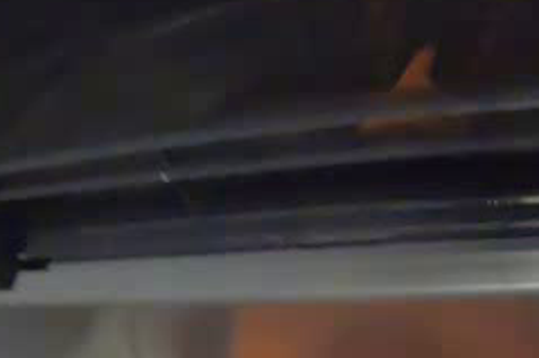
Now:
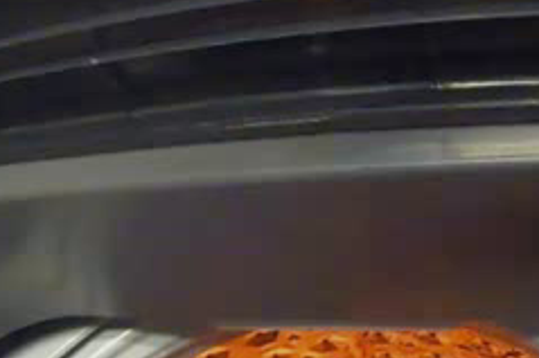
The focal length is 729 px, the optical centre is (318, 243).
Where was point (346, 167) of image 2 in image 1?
[410, 283]
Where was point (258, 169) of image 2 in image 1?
[327, 282]
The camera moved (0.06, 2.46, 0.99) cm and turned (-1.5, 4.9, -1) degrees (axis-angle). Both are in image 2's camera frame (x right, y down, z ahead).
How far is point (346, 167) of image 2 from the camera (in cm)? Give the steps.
Same point in image 1: (410, 283)
Lens distortion: too large to triangulate
Depth ≈ 15.4 cm
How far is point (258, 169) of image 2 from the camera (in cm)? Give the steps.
Same point in image 1: (327, 282)
Lens distortion: too large to triangulate
Depth ≈ 16.0 cm
